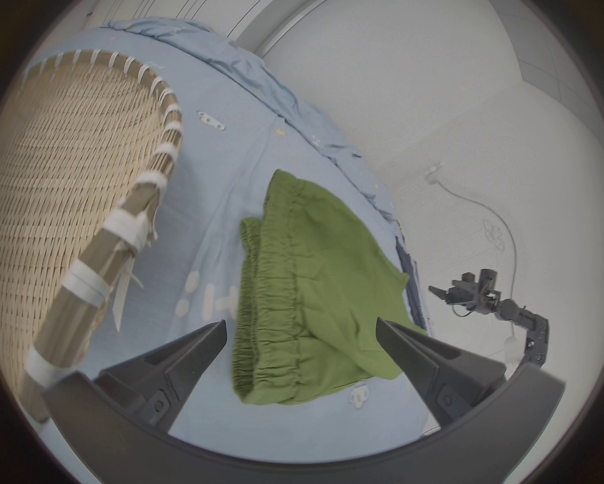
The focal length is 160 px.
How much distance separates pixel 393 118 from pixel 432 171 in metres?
0.634

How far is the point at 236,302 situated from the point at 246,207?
10.3 cm

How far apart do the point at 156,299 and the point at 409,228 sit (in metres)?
1.299

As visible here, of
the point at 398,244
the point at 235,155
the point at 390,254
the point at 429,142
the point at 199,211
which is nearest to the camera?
the point at 199,211

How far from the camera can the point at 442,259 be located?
79.4cm

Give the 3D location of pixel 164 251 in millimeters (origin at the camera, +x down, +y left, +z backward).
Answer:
(7, 99, -97)

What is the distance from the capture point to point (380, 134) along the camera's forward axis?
131.5 cm

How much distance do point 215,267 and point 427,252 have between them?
1.157m

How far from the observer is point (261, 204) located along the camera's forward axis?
7.69 inches

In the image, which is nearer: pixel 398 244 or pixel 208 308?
pixel 208 308

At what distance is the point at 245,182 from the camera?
19.2 cm

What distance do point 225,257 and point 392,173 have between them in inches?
69.25

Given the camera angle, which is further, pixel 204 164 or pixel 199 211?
pixel 204 164

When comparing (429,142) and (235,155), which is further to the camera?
(429,142)

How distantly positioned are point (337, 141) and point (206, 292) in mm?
646

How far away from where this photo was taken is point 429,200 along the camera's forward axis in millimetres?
981

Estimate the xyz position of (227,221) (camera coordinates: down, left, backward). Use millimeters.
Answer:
(-20, 71, -149)

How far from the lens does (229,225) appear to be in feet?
0.487

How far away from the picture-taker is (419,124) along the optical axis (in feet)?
3.809

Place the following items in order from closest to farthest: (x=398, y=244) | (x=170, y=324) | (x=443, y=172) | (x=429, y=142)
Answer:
(x=170, y=324) → (x=398, y=244) → (x=443, y=172) → (x=429, y=142)

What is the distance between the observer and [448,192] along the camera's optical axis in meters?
0.883

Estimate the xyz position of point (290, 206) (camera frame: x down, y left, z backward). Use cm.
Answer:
(-3.8, 1.2, -16.8)

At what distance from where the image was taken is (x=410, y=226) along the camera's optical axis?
104.1cm
